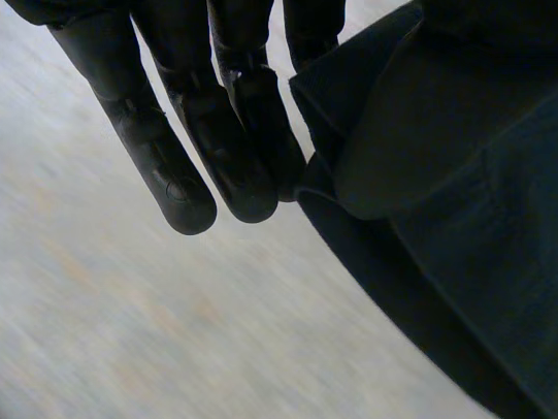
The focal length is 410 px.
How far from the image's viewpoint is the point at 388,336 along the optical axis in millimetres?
557

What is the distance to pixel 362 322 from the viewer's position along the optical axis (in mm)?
564

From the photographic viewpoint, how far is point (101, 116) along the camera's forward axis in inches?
26.09

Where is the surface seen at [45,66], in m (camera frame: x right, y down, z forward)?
(-0.380, -0.233, 0.686)

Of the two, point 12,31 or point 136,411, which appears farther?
point 12,31

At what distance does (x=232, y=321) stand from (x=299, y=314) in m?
0.097

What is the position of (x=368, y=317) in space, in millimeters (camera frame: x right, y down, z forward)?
(128, 154, 565)

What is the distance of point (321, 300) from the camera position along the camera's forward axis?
576 mm

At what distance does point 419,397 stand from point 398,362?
5.4cm

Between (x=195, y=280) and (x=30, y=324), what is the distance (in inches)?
9.96

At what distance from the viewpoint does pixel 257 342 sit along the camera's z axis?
0.572m

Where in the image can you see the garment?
(464, 213)

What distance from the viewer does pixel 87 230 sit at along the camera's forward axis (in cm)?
62.9

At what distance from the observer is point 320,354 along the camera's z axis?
56.1cm

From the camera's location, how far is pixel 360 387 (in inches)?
21.51

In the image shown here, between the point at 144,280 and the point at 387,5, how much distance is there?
1.906 feet

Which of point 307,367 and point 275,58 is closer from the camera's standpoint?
point 307,367
